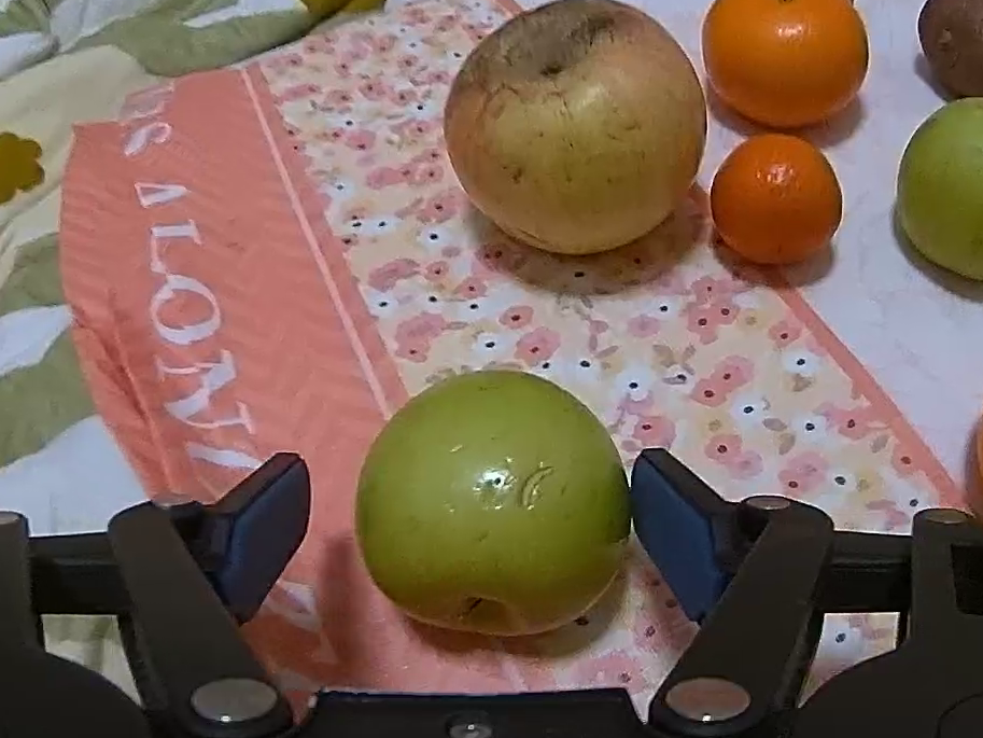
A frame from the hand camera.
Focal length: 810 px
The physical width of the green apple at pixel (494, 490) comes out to 5 cm.
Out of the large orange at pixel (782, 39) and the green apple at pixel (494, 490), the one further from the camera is the large orange.
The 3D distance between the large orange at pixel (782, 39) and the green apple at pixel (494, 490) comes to 18 cm.
